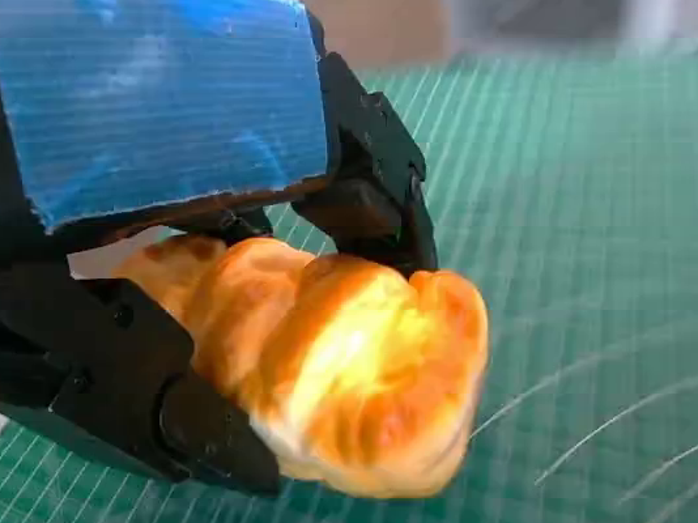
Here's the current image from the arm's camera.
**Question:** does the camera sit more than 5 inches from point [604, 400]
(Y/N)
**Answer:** Y.

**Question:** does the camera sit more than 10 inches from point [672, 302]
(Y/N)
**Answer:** N.

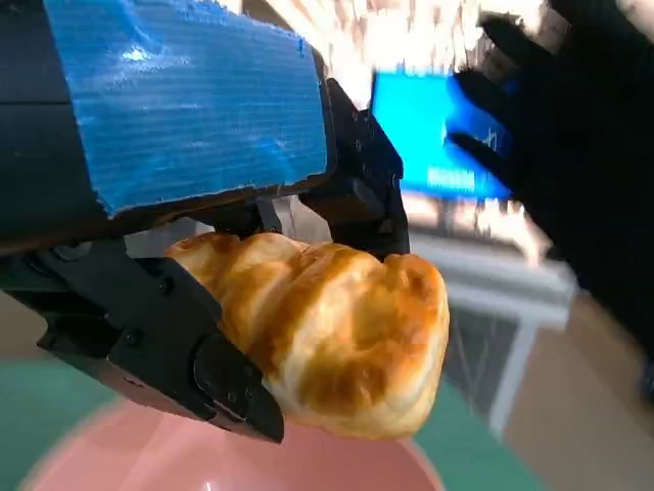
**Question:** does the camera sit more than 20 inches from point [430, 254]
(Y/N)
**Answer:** Y.

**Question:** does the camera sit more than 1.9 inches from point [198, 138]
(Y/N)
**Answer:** Y.

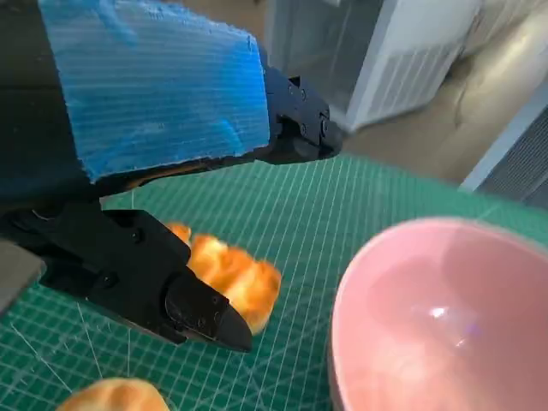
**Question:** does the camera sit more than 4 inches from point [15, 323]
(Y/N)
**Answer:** Y.

